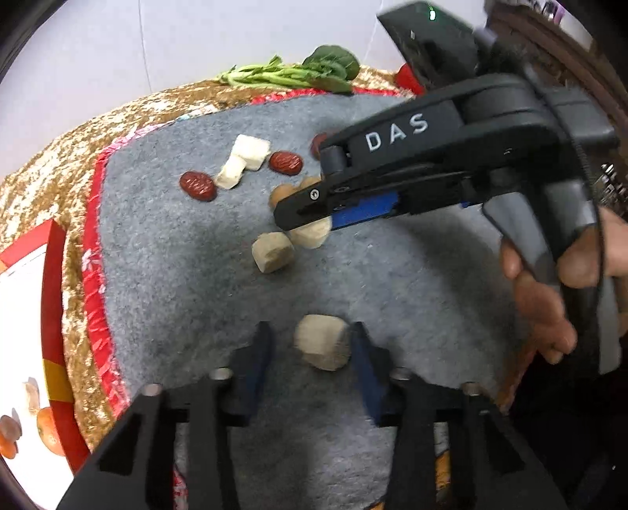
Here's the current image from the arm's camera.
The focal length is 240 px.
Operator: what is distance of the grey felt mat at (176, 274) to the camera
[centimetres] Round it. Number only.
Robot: 13
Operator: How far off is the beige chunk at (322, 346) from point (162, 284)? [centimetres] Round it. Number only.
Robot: 10
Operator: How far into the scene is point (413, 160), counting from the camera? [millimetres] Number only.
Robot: 61
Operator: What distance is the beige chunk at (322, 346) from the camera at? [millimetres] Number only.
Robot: 114
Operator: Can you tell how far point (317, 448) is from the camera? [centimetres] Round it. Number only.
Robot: 10
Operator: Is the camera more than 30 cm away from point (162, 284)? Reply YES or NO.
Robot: NO
